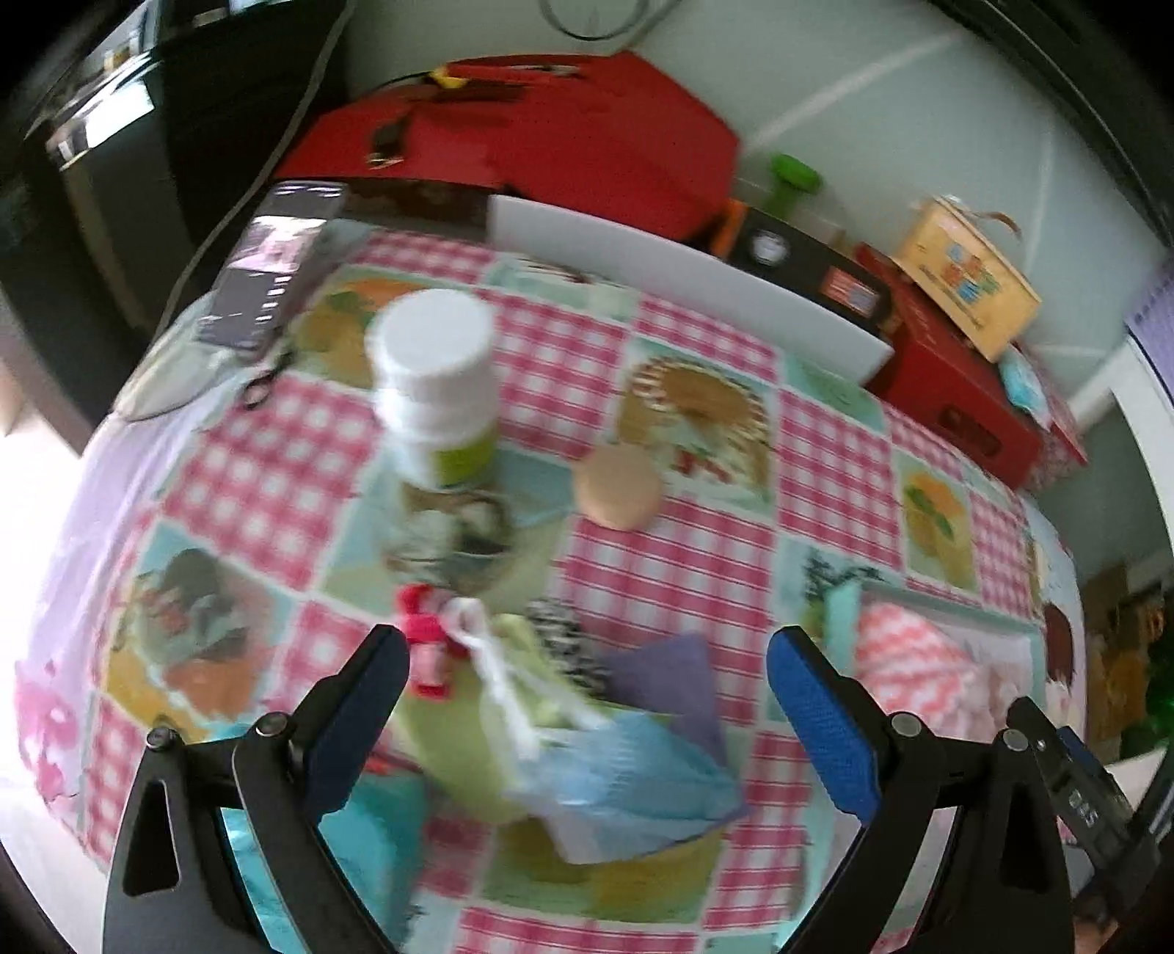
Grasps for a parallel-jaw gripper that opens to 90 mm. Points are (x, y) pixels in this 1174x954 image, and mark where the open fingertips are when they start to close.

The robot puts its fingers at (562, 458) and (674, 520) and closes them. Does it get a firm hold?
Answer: Yes

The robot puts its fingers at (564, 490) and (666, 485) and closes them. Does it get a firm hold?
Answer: Yes

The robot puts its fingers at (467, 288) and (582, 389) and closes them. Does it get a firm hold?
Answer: No

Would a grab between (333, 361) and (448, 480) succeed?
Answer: No

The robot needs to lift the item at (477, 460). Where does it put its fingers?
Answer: [[357, 396], [519, 371]]

